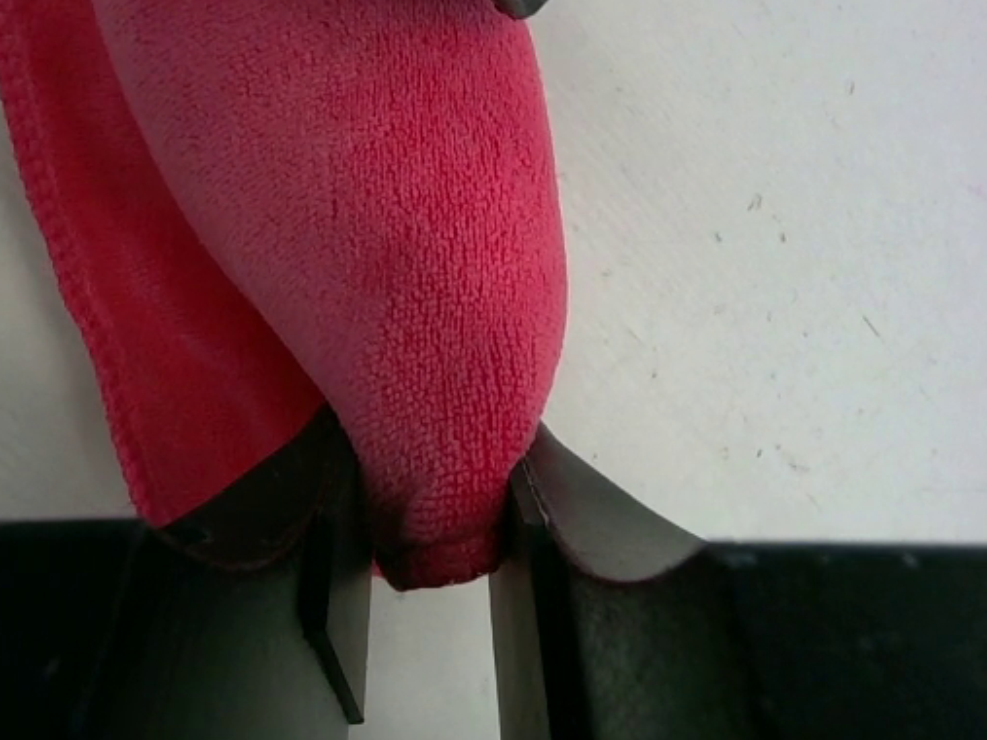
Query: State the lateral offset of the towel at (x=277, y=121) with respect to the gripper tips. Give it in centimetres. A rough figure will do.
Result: Left by 2 cm
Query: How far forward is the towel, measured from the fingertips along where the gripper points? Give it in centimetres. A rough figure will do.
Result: 1 cm
